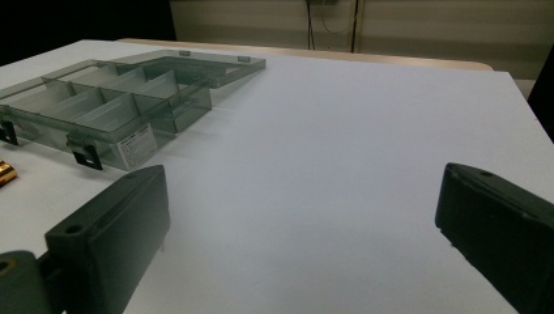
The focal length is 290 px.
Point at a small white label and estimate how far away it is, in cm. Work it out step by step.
Pixel: (137, 147)
Edge pixels: (121, 155), (154, 138)
Apparent size = √((154 - 121)² + (155 - 138)²) = 37 px
Actual size ≈ 3.3 cm
Depth = focal length × actual size / apparent size = 290 × 3.3 / 37 = 25.9 cm
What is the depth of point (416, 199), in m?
0.200
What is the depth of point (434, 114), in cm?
29.1
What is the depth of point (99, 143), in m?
0.225
